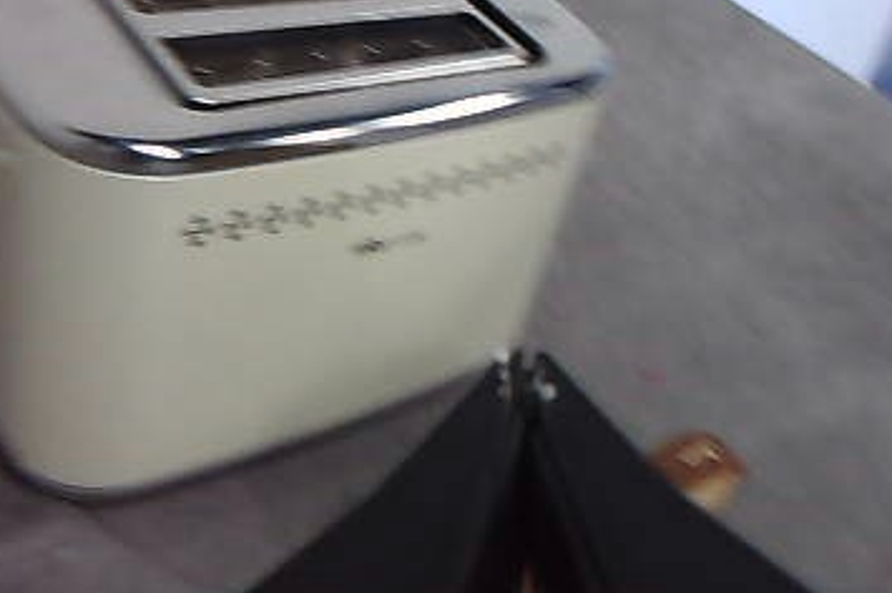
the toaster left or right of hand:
left
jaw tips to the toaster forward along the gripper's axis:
257 mm
